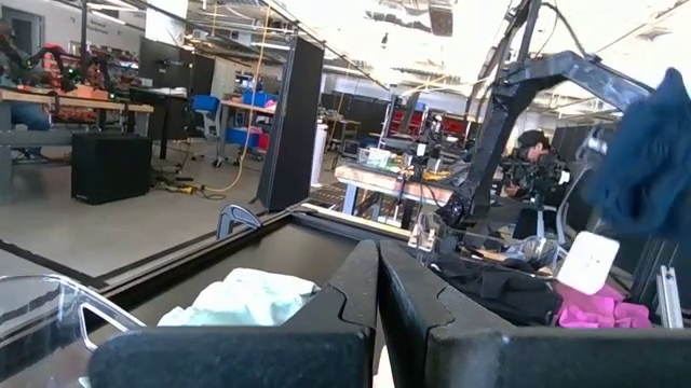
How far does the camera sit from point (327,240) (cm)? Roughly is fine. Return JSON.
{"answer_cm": 77}
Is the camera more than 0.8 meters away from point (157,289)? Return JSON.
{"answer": false}
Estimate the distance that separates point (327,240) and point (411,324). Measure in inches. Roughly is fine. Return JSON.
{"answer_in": 28}
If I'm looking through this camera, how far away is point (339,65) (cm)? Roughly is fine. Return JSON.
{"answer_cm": 507}
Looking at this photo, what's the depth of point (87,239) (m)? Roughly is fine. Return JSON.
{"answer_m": 2.69}
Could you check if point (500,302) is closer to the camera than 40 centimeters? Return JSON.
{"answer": false}
